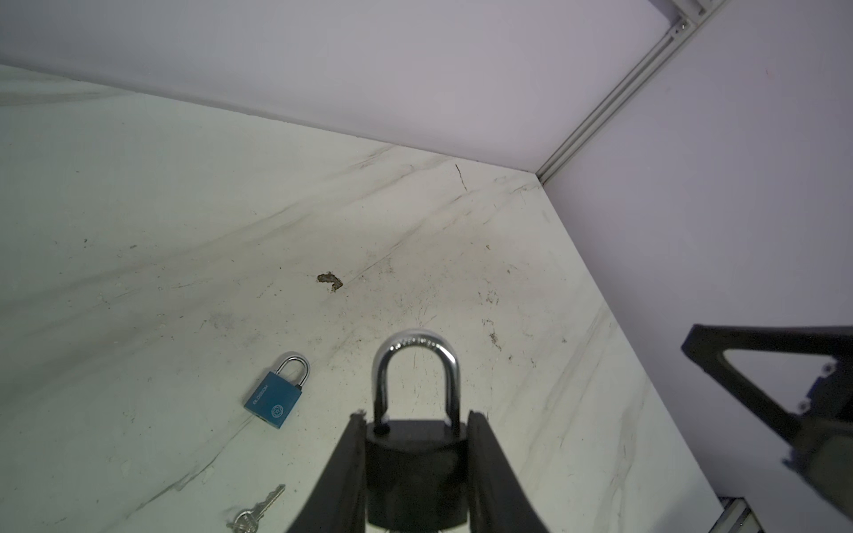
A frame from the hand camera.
<question>In an unaltered print of this photo, which half, right or left, should you tell a friend to check for the blue lock at (273, 398)?</question>
<answer>Left.</answer>
<question>If the blue lock at (273, 398) and the dark padlock at (416, 452) swapped places, which one would move rightward in the picture, the blue lock at (273, 398) or the dark padlock at (416, 452)?</question>
<answer>The blue lock.</answer>
<question>A time-of-flight sensor at the camera times light round trips. Which gives the longer round trip: the dark padlock at (416, 452) or the blue lock at (273, 398)?</question>
<answer>The blue lock.</answer>
